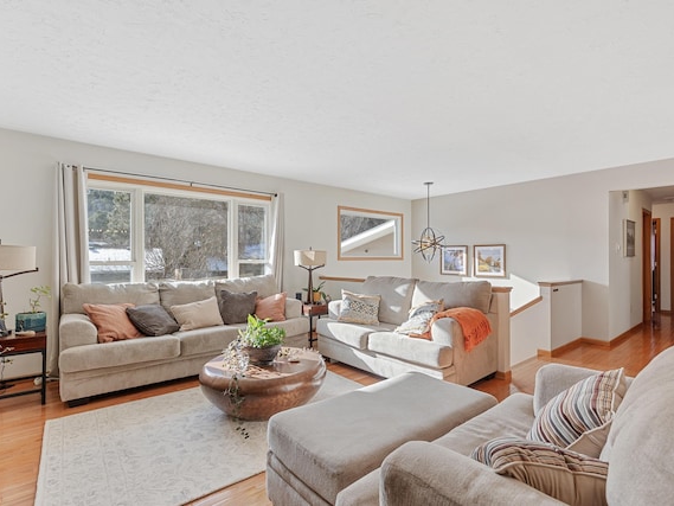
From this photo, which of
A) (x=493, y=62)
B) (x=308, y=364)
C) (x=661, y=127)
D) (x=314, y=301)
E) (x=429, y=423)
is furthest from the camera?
(x=314, y=301)

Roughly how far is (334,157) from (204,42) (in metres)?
2.46

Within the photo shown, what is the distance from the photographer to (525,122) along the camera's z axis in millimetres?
3283

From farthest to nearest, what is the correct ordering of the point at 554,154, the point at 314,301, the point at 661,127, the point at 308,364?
the point at 314,301 > the point at 554,154 > the point at 661,127 > the point at 308,364

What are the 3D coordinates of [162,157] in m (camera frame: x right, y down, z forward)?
(-2.08, -1.15, 4.42)

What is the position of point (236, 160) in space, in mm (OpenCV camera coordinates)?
(-1243, -1141, 4569)

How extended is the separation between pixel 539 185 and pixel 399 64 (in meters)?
4.30

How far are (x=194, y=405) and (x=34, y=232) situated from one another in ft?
7.90

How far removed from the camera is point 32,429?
2.64 meters

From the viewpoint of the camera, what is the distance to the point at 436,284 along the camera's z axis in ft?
13.5

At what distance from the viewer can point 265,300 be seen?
4.48 metres

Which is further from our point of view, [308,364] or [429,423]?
[308,364]

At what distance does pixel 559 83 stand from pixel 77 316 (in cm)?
433

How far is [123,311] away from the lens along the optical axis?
358 centimetres

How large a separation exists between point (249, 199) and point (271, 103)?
244cm

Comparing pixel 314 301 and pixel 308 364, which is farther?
pixel 314 301

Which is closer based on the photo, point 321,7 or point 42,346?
point 321,7

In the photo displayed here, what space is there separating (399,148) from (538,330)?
277 cm

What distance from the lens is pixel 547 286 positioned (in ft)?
14.8

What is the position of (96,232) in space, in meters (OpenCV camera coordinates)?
(-2.65, -0.22, 4.07)

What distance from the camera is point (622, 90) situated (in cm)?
265

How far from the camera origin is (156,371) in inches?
135

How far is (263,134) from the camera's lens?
3589mm
